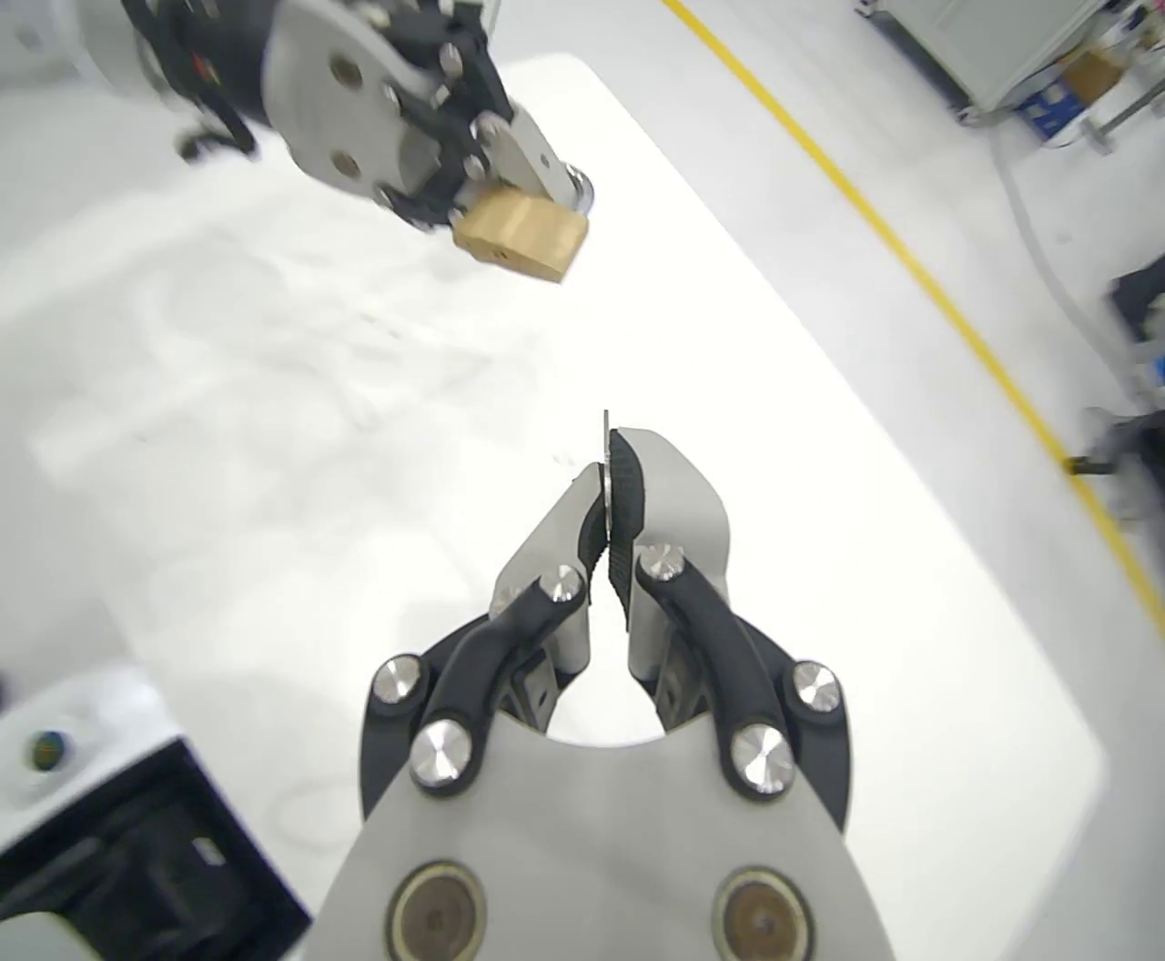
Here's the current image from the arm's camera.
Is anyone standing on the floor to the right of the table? No, there's no person visible there.
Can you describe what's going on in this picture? A gripper in the foreground is pinching a thin, flat object over a white work surface, while a second gripper at the upper left holds a tan or gold-coloured block. A black item sits at the lower left. Beyond the surface is a pale floor with a line running across it and some equipment at the right.
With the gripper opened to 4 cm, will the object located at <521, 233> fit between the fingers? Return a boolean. True
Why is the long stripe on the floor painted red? The stripe on the floor is actually yellow, not red.
